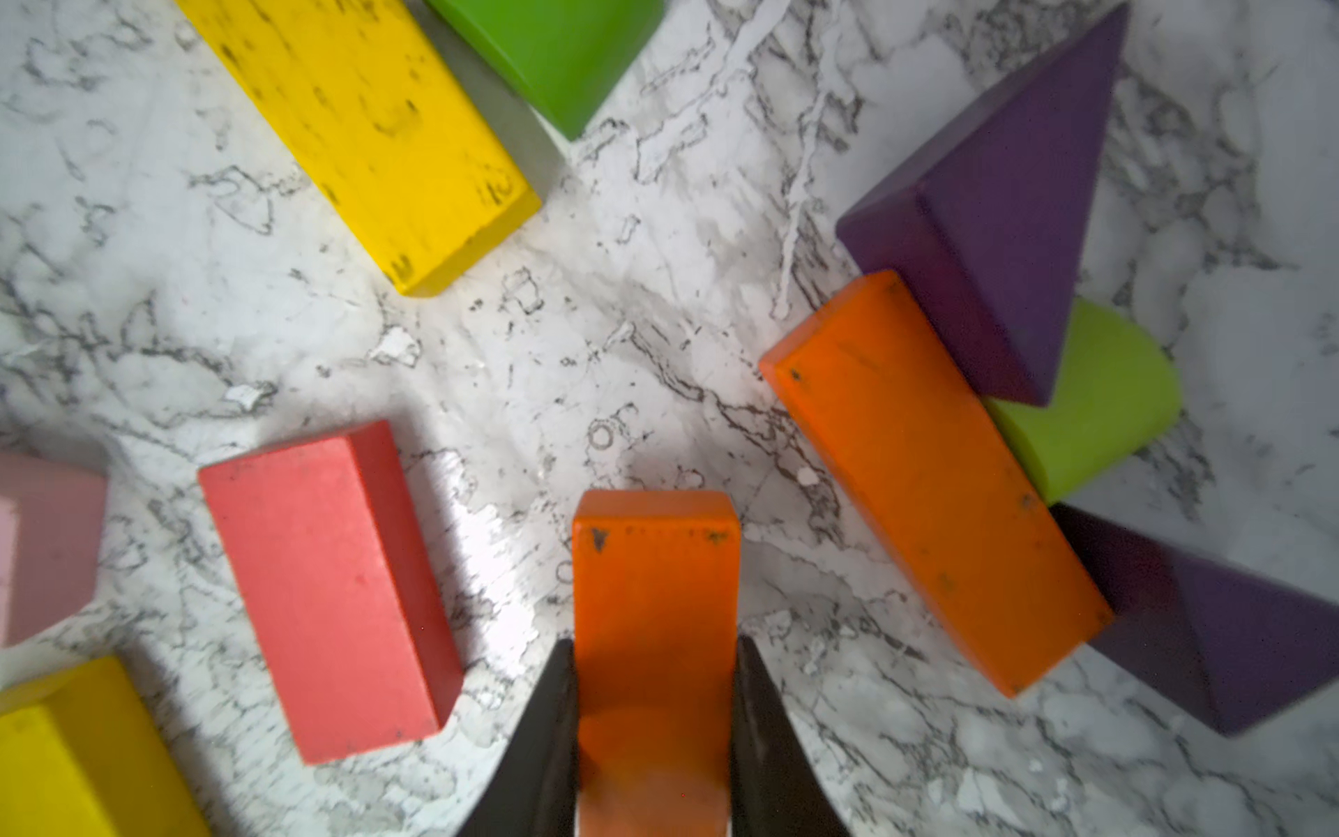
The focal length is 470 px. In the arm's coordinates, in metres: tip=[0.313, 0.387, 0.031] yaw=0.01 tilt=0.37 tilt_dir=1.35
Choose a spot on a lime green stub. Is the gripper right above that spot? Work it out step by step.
Lime green stub: at (1093, 406)
Where the gripper would land: (657, 675)
Error right in the picture ~ 0.085 m
Error up in the picture ~ 0.051 m
Picture right, in the arm's axes = (cos(yaw), sin(yaw)) = (cos(0.01), sin(0.01)) = (1.000, 0.010)
Picture up, in the arm's axes = (-sin(yaw), cos(yaw)) = (-0.010, 1.000)
Move = error right * picture right + error up * picture up = 0.085 * (1.000, 0.010) + 0.051 * (-0.010, 1.000) = (0.084, 0.052) m
Target = tip + move = (0.313, 0.387) + (0.084, 0.052) = (0.397, 0.439) m
Distance to move = sqrt(0.084**2 + 0.052**2) = 0.099 m
Lined up (within 0.02 m)? 0.099 >= 0.02, so no
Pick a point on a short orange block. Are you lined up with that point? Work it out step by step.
Short orange block: at (657, 580)
Where the gripper would land: (657, 675)
Error right in the picture ~ -0.001 m
Error up in the picture ~ 0.025 m
Picture right, in the arm's axes = (cos(yaw), sin(yaw)) = (cos(0.01), sin(0.01)) = (1.000, 0.010)
Picture up, in the arm's axes = (-sin(yaw), cos(yaw)) = (-0.010, 1.000)
Move = error right * picture right + error up * picture up = -0.001 * (1.000, 0.010) + 0.025 * (-0.010, 1.000) = (-0.001, 0.025) m
Target = tip + move = (0.313, 0.387) + (-0.001, 0.025) = (0.312, 0.412) m
Distance to move = sqrt((-0.001)**2 + 0.025**2) = 0.025 m
Lined up (within 0.02 m)? 0.025 >= 0.02, so no
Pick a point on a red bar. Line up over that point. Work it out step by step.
Red bar: at (326, 587)
Where the gripper would land: (657, 675)
Error right in the picture ~ -0.064 m
Error up in the picture ~ 0.018 m
Picture right, in the arm's axes = (cos(yaw), sin(yaw)) = (cos(0.01), sin(0.01)) = (1.000, 0.010)
Picture up, in the arm's axes = (-sin(yaw), cos(yaw)) = (-0.010, 1.000)
Move = error right * picture right + error up * picture up = -0.064 * (1.000, 0.010) + 0.018 * (-0.010, 1.000) = (-0.064, 0.017) m
Target = tip + move = (0.313, 0.387) + (-0.064, 0.017) = (0.249, 0.404) m
Distance to move = sqrt((-0.064)**2 + 0.017**2) = 0.066 m
Lined up already (within 0.02 m)? 0.066 >= 0.02, so no
